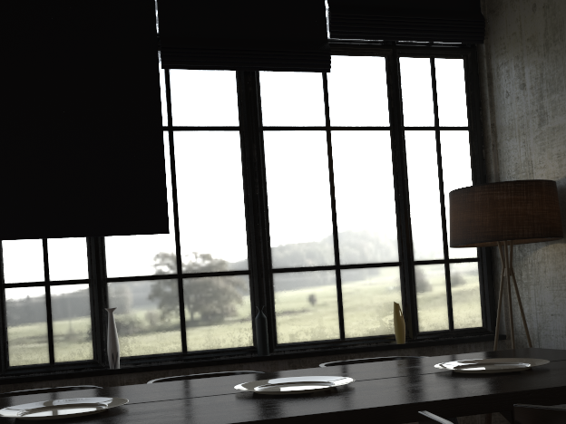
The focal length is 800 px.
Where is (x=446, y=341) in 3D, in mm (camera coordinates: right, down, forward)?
(1225, 967, 5999)

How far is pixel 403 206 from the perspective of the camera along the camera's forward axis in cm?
615

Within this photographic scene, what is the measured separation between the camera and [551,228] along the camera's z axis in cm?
529

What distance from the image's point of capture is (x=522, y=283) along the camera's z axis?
20.0 feet

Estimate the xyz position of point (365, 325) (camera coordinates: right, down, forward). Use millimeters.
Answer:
(612, 849, 5968)

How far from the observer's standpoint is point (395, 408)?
110 inches

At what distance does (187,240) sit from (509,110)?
2.64 metres

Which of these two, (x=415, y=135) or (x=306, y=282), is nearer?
(x=306, y=282)

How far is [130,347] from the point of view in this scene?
5.39 meters

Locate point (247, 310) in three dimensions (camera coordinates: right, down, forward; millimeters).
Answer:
(-255, 701, 5689)

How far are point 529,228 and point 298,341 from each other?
5.81ft

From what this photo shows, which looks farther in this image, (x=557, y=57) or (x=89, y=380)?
(x=557, y=57)

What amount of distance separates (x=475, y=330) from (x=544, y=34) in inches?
87.6

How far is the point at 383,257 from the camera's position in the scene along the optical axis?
6.08 m

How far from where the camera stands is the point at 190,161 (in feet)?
18.7

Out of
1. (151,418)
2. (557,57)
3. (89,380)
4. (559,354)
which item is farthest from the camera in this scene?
(557,57)

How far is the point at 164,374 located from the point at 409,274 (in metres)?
2.01

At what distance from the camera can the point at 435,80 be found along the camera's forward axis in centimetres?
640

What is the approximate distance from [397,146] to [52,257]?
269 centimetres

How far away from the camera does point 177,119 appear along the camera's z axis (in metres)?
5.70

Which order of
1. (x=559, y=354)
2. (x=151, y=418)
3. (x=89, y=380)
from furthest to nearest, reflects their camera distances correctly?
(x=89, y=380) → (x=559, y=354) → (x=151, y=418)

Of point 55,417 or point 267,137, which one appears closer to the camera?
point 55,417

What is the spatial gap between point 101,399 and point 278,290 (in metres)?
2.55
